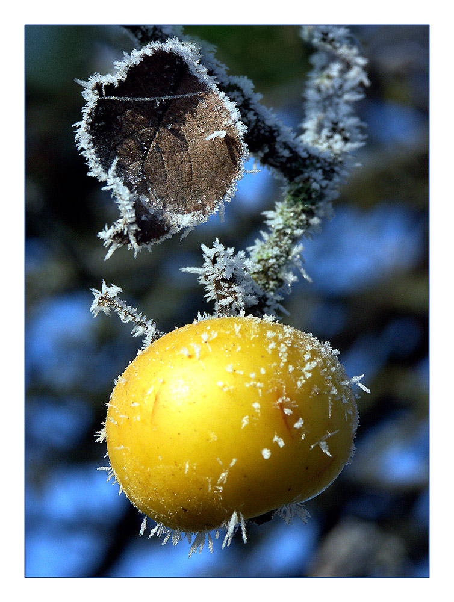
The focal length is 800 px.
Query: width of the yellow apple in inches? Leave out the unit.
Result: 2.2
